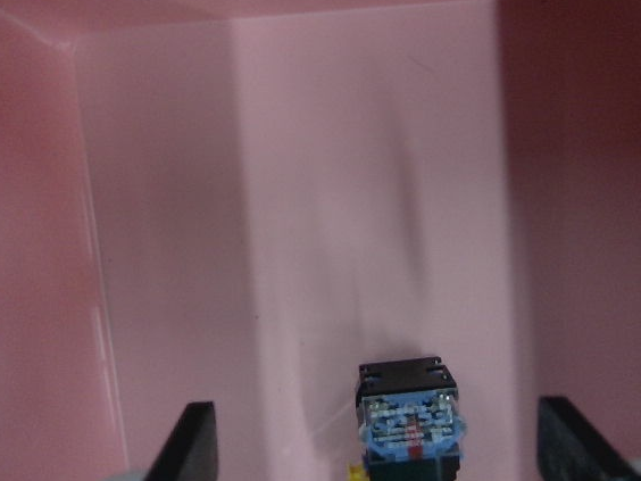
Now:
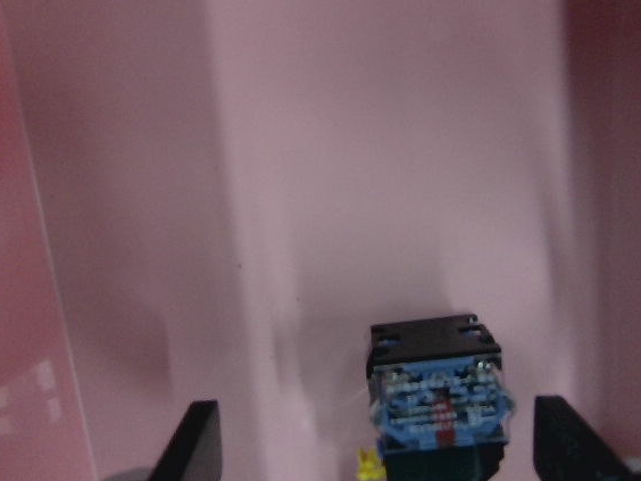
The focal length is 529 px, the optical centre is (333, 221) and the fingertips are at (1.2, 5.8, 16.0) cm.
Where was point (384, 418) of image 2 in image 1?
[369, 437]
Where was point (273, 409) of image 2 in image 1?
[279, 434]
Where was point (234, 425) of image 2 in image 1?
[247, 446]
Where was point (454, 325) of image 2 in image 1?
[422, 366]
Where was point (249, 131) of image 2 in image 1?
[268, 209]
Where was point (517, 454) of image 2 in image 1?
[471, 465]
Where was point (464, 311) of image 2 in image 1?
[431, 354]
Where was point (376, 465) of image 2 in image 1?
[362, 476]
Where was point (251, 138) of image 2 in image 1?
[270, 214]
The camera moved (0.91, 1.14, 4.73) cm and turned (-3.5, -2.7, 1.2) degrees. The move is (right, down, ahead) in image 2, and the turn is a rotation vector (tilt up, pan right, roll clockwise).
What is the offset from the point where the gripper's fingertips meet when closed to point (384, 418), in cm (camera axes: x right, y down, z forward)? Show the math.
Same point in image 1: (369, 437)
Lens distortion: small
Corrected for the turn = (369, 437) rotated by (3.5, 2.7, -1.2) degrees = (397, 400)
Shift in y = 400 − 418 = -18 px
Pixels from centre = 400 − 221 = 179 px
Depth = (focal length × move down − pixels from centre × move ahead) / shift = (529 × 1.14 − 179 × 4.73) / (-18) = (603.06 − 846.67) / (-18) = -243.61 / (-18) = 13.5 cm
Right of the camera = (x − centre x) × depth / focal length = (384 − 333) × 13.5 / 529 = 1.3 cm
Down from the camera = (y − centre y) × depth / focal length = (418 − 221) × 13.5 / 529 = 5.0 cm
From the fingertips = (right, down, depth) − fingertips = (1.3, 5.0, 13.5) − (1.2, 5.8, 16.0) = (0.1, -0.8, -2.5) cm
Between the fingers? yes
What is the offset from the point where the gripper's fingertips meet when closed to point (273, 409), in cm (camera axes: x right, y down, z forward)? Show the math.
Same point in image 1: (279, 434)
Lens distortion: small
Corrected for the turn = (279, 434) rotated by (3.5, 2.7, -1.2) degrees = (309, 397)
Shift in x = 309 − 273 = 36 px
Pixels from centre = 309 − 333 = -24 px
Depth = (focal length × move right − pixels from centre × move ahead) / shift = (529 × 0.91 − (-24) × 4.73) / 36 = (481.39 − (-113.52)) / 36 = 594.91 / 36 = 16.5 cm
Right of the camera = (x − centre x) × depth / focal length = (273 − 333) × 16.5 / 529 = -1.9 cm
Down from the camera = (y − centre y) × depth / focal length = (409 − 221) × 16.5 / 529 = 5.9 cm
From the fingertips = (right, down, depth) − fingertips = (-1.9, 5.9, 16.5) − (1.2, 5.8, 16.0) = (-3.1, 0.1, 0.5) cm
Between the fingers? maybe
